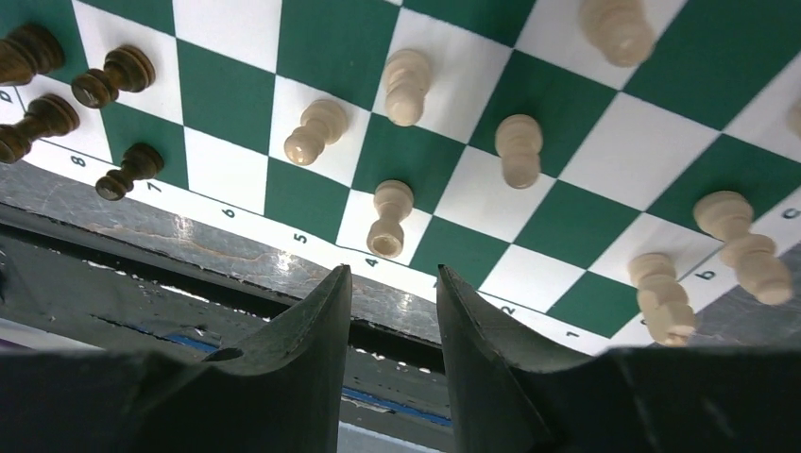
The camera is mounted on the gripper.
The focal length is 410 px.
I need to know whether the dark pawn located at 143,162 is less than 8 inches from the hand's fingertips. (Y/N) -> Y
gap between jaw tips and the pale pawn located at 324,118? I need it in inches. -> about 2.4 inches
In this image, is the board located at 666,131 less than 2 inches from the tips of the fingers? (Y/N) -> N
